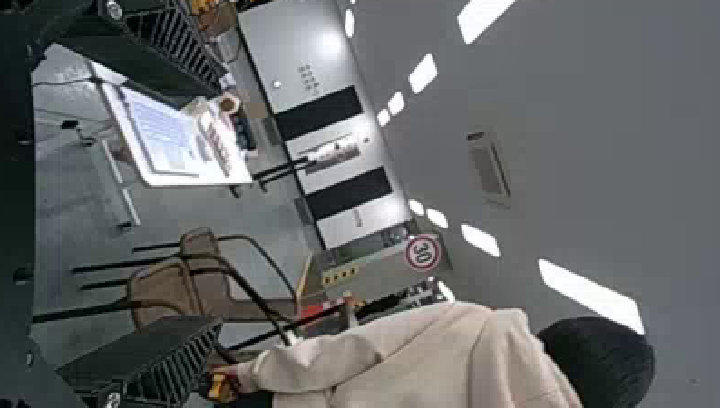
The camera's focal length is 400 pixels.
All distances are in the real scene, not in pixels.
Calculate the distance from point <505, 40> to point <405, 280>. 19.0 ft
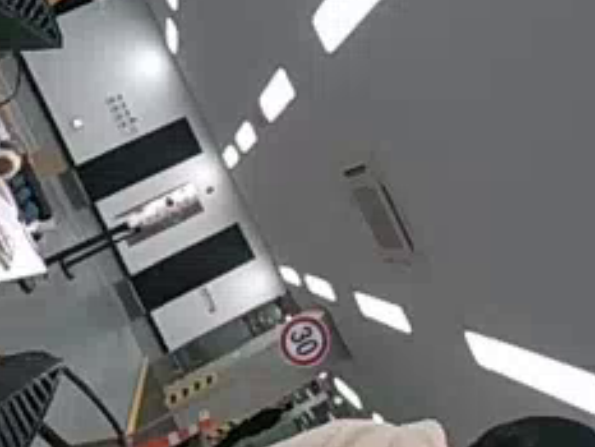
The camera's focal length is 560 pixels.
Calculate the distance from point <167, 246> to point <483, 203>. 22.0 ft
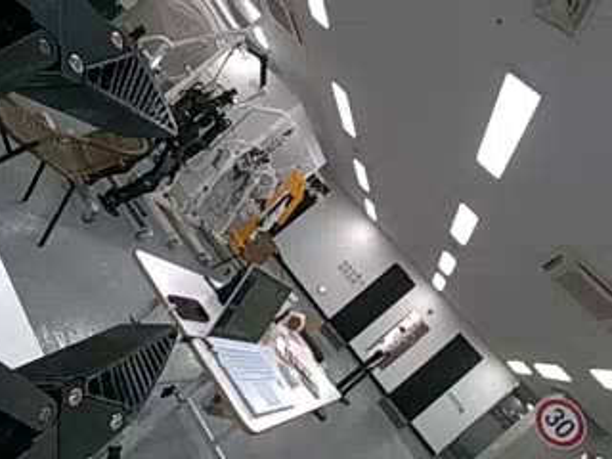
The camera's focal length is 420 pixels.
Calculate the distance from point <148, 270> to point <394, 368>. 26.2 ft
